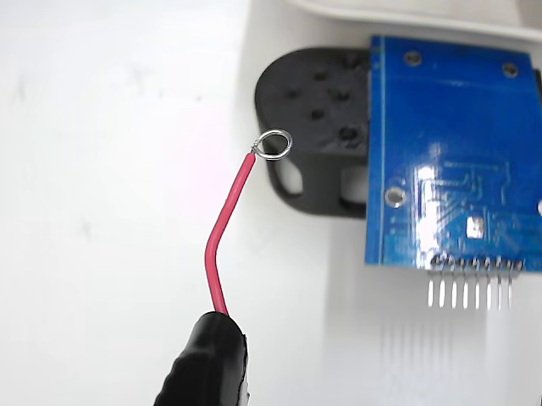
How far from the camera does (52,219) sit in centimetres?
33.9

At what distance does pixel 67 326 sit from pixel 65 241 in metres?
0.054

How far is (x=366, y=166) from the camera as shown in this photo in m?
0.269

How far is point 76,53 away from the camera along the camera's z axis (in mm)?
398

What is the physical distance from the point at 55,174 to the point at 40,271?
6.7 cm

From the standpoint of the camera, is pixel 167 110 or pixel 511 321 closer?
pixel 511 321

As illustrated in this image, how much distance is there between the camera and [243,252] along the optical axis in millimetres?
321

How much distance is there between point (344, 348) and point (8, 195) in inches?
9.36

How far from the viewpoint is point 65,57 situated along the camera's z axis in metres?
0.398

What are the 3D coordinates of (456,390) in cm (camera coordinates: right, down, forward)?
(8.8, 9.6, 27.7)

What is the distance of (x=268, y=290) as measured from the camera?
31.0 centimetres

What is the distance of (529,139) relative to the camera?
9.99 inches

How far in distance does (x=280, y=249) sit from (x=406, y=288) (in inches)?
2.83

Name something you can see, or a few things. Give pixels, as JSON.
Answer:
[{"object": "black sleeve", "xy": [207, 364]}, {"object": "ring terminal", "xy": [274, 144]}]

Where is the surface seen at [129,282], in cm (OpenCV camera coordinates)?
(-8.9, 4.4, 31.7)

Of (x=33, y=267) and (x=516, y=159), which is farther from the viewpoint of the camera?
(x=33, y=267)

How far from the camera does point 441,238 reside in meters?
0.236

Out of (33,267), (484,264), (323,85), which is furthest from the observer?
(33,267)
